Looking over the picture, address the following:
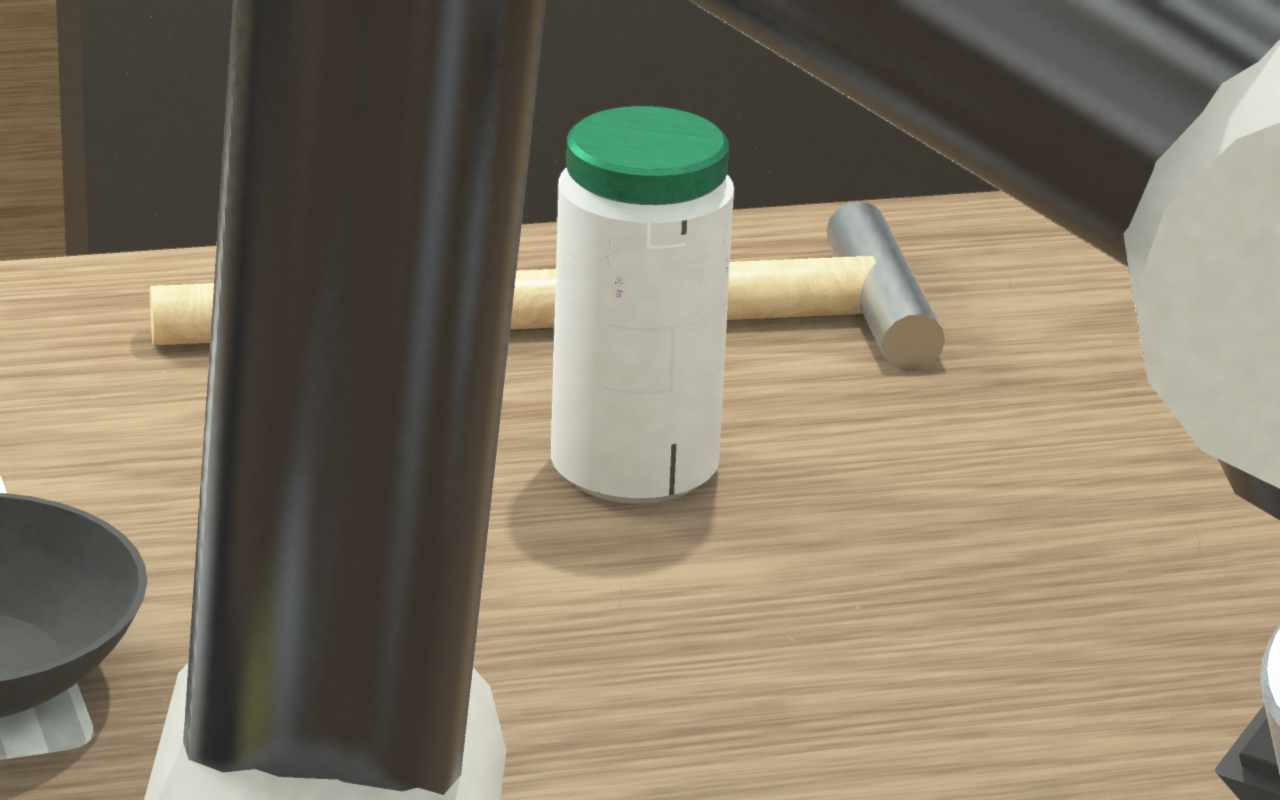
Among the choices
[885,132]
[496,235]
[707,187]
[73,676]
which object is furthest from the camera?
[885,132]

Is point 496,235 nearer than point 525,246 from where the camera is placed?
Yes

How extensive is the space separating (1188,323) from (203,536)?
10.89 inches

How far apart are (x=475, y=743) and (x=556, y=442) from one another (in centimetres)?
43.5

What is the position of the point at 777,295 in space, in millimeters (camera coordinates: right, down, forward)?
(58, -44, 1599)

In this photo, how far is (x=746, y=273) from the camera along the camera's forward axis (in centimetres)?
159.9

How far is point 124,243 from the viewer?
2670 mm

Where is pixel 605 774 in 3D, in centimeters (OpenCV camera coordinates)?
(-1.2, 12.9, 130.4)

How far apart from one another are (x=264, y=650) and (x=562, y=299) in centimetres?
48.8

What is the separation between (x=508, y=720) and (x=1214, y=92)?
1.787ft

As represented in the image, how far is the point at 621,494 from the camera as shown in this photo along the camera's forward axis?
146.2cm

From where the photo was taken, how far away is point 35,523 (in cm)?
137.8

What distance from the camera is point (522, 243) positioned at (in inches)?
65.81

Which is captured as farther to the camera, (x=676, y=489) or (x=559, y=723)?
(x=676, y=489)

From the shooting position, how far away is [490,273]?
0.935 m

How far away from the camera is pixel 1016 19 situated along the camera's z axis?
84.8cm

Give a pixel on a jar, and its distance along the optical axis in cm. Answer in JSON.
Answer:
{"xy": [641, 304], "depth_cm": 142.3}

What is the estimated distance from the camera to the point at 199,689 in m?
0.996
